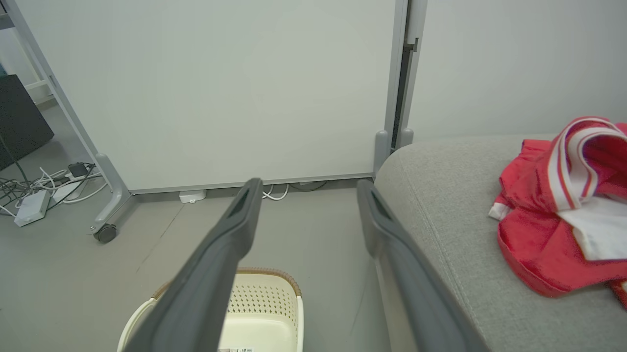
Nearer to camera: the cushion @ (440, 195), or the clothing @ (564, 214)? clothing
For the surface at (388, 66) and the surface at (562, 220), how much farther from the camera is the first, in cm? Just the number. 44.3
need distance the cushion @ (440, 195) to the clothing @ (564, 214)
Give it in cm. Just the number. 13.7
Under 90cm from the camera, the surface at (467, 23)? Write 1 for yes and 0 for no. 1
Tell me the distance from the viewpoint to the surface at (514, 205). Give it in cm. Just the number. 26.8
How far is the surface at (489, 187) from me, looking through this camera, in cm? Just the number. 32.4
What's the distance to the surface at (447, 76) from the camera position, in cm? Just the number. 66.9
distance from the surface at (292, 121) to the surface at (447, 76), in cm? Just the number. 46.7
